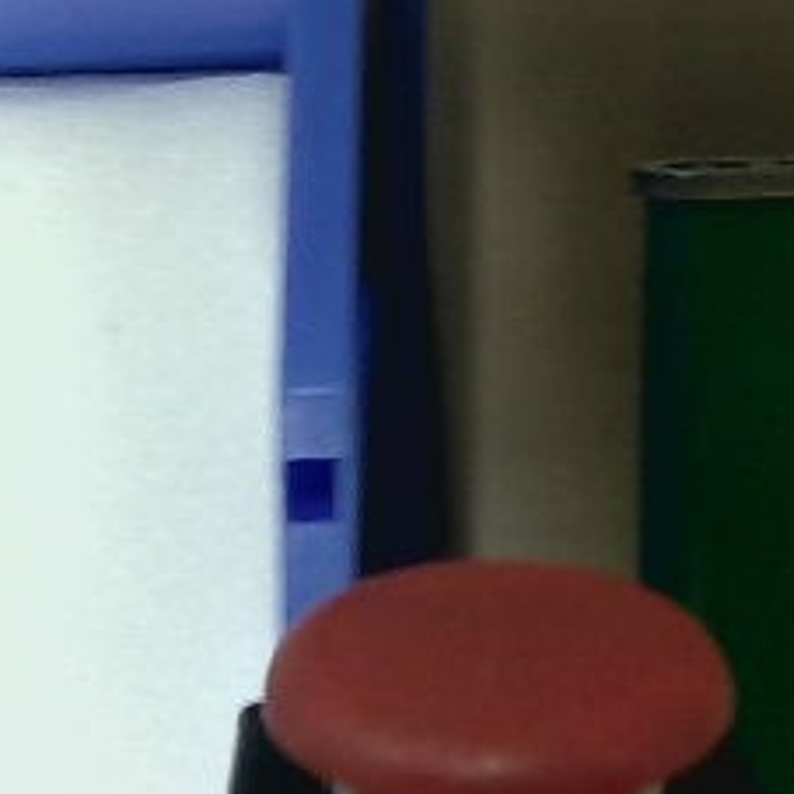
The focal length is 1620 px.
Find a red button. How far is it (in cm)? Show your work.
Location: (484, 697)
Edge pixels: (269, 685), (733, 714)
Apparent size = sqrt((733 - 269)^2 + (714 - 685)^2) = 465 px
Real size: about 4.0 cm
Distance from the camera = focal length * real size / apparent size = 1620 * 4.0 / 465 = 13.9 cm
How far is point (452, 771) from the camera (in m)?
0.128
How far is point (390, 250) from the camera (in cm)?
37.4
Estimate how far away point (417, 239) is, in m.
0.375
